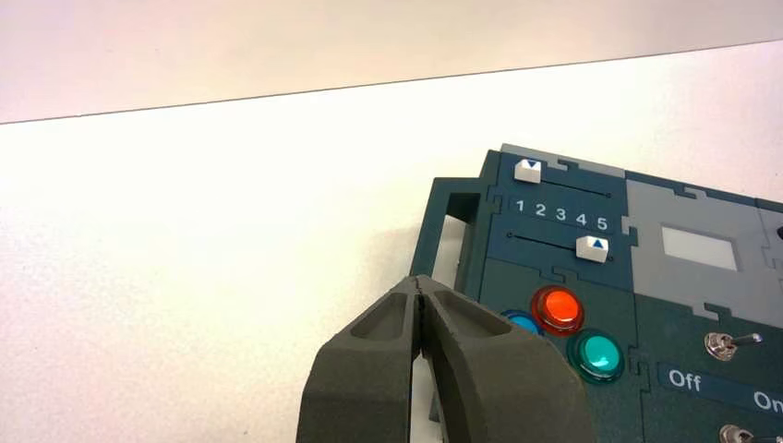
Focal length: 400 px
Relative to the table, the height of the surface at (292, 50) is 2.3 inches.
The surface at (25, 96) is 1.4 inches above the table.
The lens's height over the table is 13.0 inches.
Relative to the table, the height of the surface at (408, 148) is 0.0 inches.
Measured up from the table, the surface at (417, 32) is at 2.6 inches.
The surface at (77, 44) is 3.3 inches above the table.
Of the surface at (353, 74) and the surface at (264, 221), the surface at (264, 221) is lower.
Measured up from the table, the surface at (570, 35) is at 1.9 inches.
